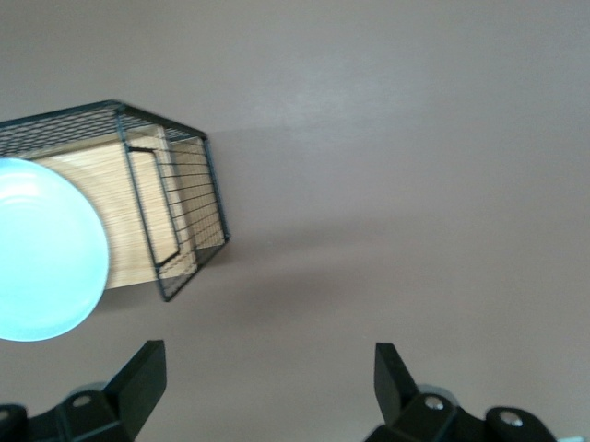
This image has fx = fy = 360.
> Report the plate near [41, 253]'s offset above or below the gripper's aim line in the end effector's frame.
3 millimeters up.
> Looking at the image, is the plate near [41, 253] situated on the gripper's left or right?
Left.
> How much further along its pointing direction must the tool tip go to reach the level of the plate near [41, 253]?
208 millimeters.
